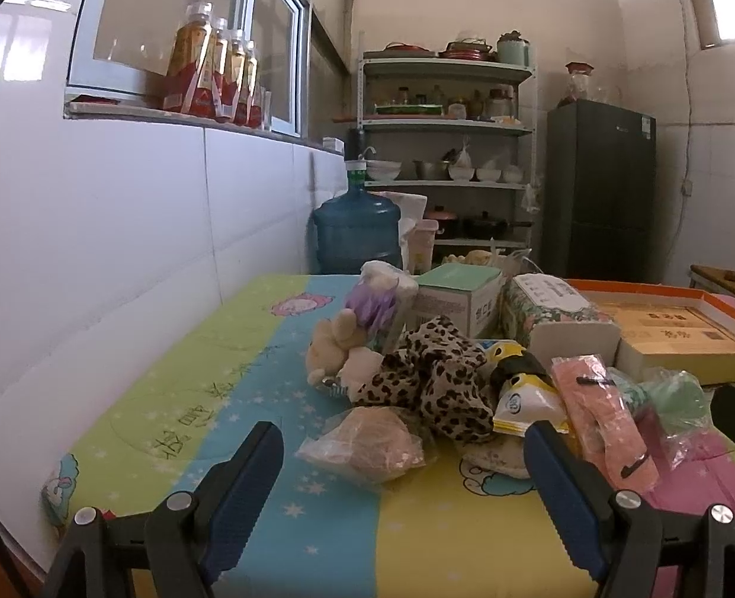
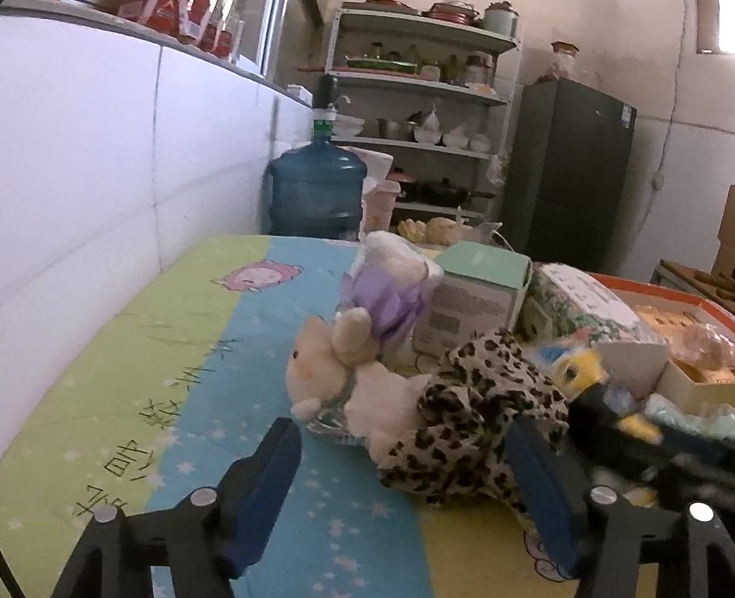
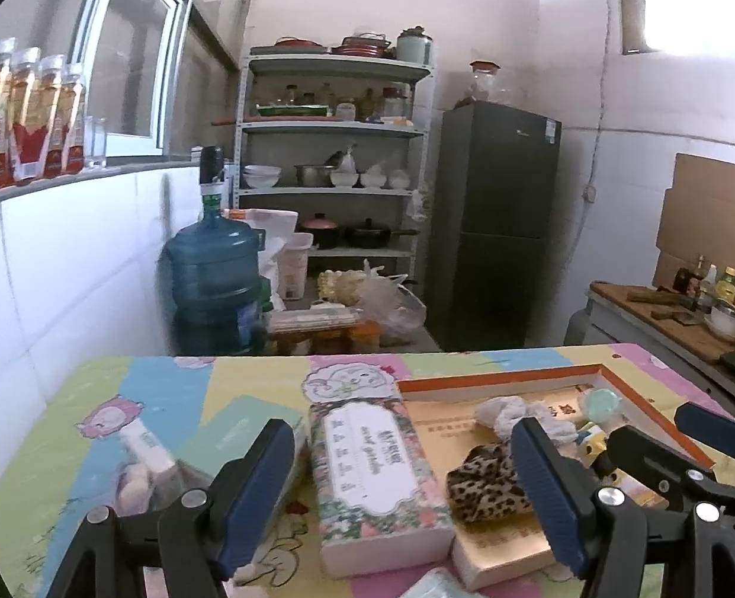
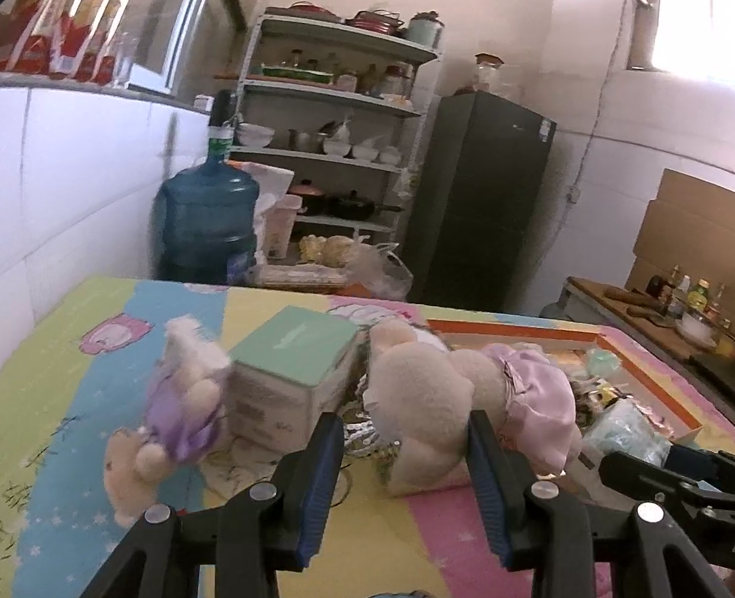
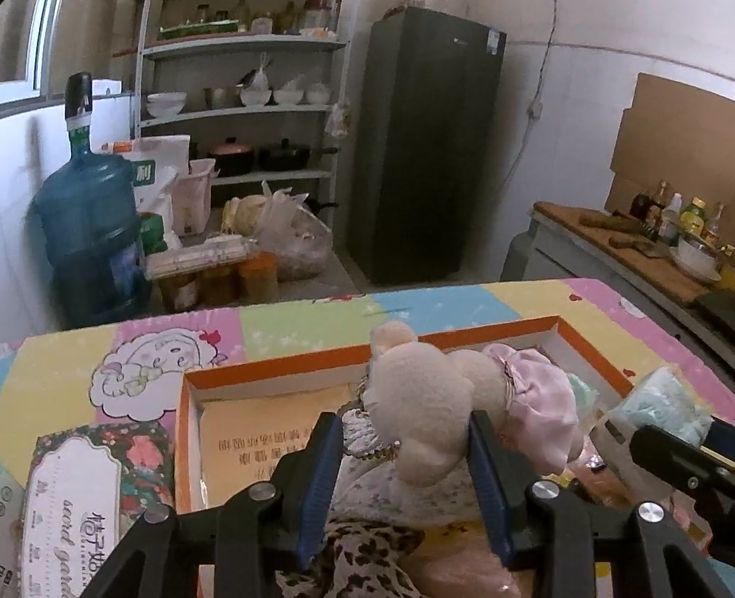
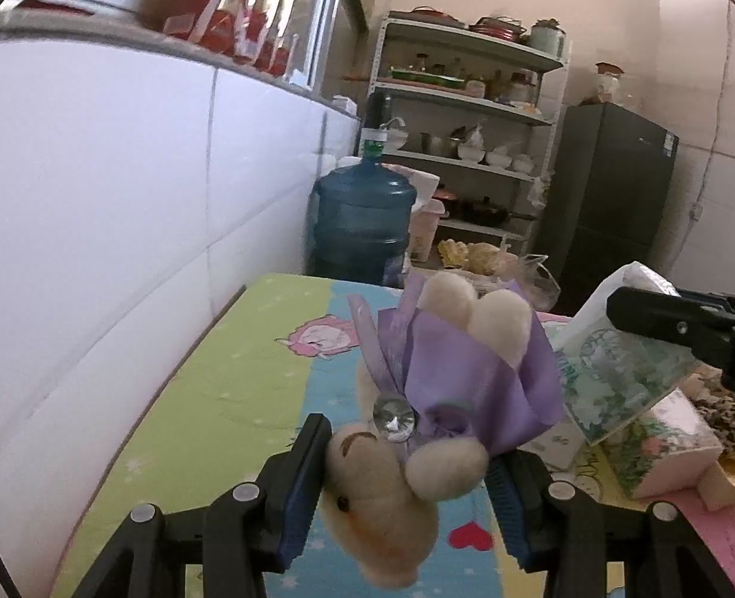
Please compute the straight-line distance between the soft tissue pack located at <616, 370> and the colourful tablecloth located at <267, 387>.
0.8ft
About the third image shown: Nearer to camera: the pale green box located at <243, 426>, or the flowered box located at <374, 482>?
the flowered box
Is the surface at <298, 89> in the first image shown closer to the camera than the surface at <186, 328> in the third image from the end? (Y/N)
N
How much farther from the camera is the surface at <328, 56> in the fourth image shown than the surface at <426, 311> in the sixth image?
5.6ft
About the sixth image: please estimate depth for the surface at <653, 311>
0.4ft
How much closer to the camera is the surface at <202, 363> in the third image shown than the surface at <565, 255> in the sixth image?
4.3ft
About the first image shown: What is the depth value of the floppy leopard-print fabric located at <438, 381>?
0.7ft
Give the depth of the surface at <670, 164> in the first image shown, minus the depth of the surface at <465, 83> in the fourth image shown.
-1.8ft
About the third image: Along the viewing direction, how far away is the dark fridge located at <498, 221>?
6.1ft
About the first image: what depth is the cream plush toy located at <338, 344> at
0.9ft
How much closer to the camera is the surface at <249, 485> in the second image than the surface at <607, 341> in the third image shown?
3.3ft
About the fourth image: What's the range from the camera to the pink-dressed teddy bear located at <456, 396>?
0.4ft
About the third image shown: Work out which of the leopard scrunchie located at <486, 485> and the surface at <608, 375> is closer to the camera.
the leopard scrunchie located at <486, 485>
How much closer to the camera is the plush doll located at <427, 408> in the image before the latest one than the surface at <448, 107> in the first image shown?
6.3ft
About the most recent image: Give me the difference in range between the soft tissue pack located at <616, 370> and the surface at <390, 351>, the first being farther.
0.1ft
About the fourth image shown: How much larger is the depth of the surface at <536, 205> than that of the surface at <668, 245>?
3.0ft
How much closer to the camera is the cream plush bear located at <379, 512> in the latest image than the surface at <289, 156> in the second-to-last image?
5.3ft
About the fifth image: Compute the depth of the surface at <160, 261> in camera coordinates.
2.5ft
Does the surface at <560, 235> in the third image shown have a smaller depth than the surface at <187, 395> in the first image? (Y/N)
N
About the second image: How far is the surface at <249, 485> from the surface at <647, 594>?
0.6ft
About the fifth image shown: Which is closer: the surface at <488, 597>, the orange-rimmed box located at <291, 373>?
the surface at <488, 597>
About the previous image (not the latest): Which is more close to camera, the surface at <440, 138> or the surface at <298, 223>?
the surface at <298, 223>
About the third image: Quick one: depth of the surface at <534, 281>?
6.7ft
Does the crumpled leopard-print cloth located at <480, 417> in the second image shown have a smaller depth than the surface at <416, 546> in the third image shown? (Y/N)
Y
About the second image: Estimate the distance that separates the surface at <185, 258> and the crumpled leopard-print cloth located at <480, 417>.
1.3ft
